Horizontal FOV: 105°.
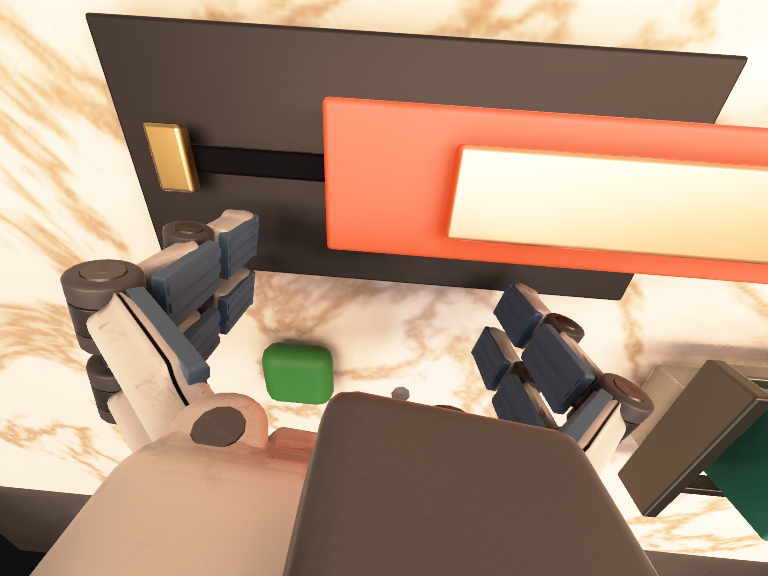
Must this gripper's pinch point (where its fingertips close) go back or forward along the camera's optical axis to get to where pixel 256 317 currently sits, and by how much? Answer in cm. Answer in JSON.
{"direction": "forward", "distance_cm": 5.8}

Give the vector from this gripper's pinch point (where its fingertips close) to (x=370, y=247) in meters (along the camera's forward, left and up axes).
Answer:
(-0.037, 0.002, 0.017)

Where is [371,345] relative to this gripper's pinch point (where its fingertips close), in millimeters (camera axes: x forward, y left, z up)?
(65, 6, -40)

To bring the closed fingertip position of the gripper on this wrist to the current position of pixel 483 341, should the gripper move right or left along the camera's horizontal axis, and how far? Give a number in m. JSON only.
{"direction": "right", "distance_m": 0.055}

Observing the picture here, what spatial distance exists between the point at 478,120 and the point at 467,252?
0.043 m

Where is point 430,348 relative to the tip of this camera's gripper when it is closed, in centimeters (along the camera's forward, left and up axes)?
(6.3, -3.6, -4.1)

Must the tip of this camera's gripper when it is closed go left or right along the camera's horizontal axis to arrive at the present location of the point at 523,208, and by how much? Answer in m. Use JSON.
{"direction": "right", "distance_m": 0.048}

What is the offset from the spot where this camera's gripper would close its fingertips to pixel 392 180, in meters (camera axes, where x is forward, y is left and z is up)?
(-0.049, -0.006, 0.038)

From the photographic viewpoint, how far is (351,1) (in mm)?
125

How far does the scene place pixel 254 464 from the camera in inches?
1.71

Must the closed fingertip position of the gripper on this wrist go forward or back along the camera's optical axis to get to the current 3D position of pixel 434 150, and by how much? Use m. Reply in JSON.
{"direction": "back", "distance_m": 0.054}

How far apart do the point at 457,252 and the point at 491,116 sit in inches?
1.75

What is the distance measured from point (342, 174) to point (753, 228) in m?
0.133

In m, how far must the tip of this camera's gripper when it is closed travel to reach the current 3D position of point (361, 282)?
0.042

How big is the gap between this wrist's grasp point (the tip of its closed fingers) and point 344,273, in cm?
2.8

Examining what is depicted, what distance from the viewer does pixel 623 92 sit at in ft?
0.393

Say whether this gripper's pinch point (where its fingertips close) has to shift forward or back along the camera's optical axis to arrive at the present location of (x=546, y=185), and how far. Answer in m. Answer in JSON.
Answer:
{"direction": "back", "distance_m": 0.058}

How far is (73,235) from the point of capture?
7.30 inches

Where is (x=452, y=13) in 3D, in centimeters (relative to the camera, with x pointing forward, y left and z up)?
(12.5, -2.9, 11.5)

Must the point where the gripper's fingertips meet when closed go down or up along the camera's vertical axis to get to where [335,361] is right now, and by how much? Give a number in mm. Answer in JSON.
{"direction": "down", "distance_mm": 53}
